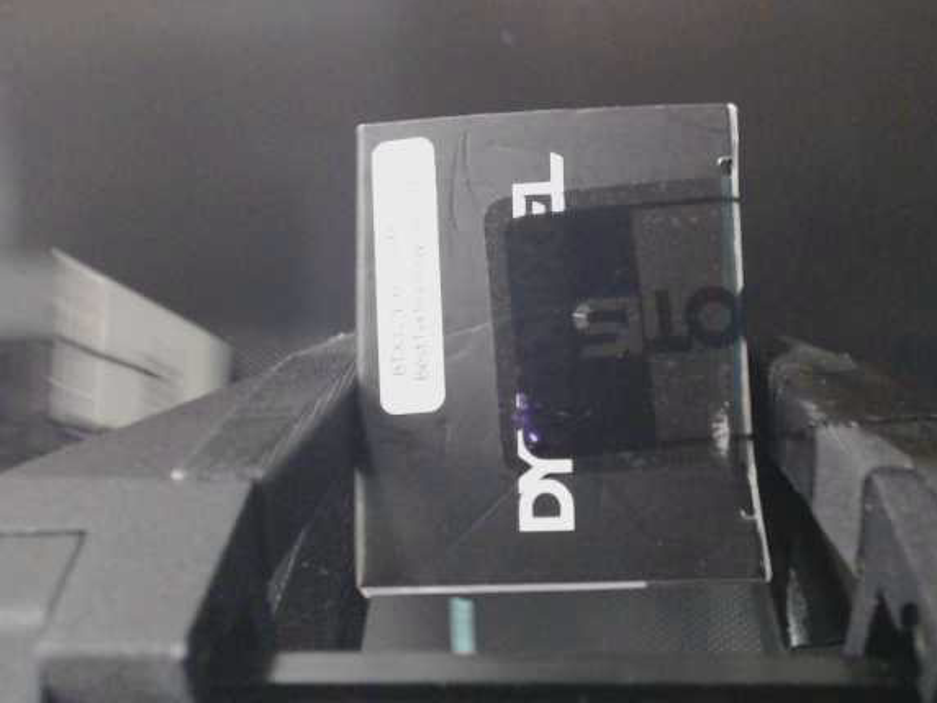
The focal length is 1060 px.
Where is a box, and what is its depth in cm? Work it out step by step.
Position in the image: (554, 390)
Edge pixels: (542, 112), (563, 589)
Span in pixels = sqrt((563 - 542)**2 + (589 - 112)**2) = 477 px
Real span ~ 5.8 cm
Depth = focal length * real span / span in pixels = 1060 * 5.8 / 477 = 12.9 cm
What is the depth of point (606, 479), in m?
0.124
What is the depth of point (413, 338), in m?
0.130
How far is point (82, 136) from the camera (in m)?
0.235
